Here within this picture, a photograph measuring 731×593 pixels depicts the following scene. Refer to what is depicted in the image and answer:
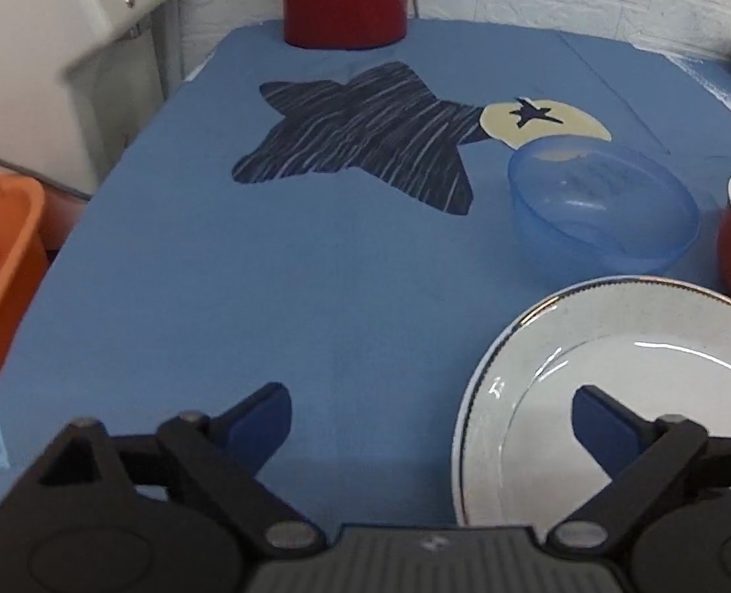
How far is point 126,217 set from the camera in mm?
272

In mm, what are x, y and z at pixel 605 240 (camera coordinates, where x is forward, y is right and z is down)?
(251, 132, -31)

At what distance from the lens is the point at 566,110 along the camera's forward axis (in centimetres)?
36.2

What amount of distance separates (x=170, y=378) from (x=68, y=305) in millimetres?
83

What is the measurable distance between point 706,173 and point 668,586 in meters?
0.366

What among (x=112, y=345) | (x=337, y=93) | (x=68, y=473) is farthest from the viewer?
(x=337, y=93)

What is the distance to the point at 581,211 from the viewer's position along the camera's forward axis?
270 mm

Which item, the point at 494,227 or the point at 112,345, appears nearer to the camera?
the point at 112,345

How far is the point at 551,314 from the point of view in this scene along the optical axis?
0.592ft

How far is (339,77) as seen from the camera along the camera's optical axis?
399 millimetres

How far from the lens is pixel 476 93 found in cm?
38.0

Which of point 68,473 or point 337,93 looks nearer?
point 68,473

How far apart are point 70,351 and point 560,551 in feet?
0.741

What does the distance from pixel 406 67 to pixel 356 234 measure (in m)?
0.239

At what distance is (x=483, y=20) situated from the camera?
53.3cm

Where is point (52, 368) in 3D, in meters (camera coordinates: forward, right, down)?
(0.200, -0.151, 0.035)

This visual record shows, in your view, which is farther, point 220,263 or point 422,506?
point 220,263

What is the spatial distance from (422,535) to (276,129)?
31.9cm

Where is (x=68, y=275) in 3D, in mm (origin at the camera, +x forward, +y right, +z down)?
(240, -167, -9)

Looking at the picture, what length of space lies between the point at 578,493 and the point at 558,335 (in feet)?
0.204

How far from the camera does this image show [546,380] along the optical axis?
0.177 metres

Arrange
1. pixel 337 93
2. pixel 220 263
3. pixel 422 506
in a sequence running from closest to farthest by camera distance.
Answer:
pixel 422 506
pixel 220 263
pixel 337 93

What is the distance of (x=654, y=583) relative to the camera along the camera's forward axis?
0.147ft
